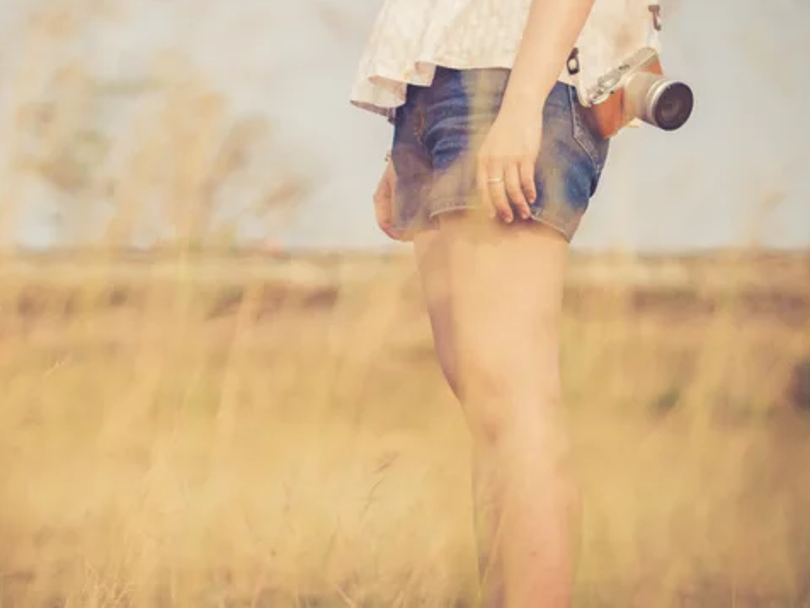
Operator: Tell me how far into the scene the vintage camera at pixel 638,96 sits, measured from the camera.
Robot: approx. 208 centimetres
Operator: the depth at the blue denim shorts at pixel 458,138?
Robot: approx. 209 centimetres
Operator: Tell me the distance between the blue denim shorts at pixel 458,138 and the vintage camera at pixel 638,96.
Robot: approx. 23 centimetres
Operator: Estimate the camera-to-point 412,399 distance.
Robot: approx. 296 centimetres
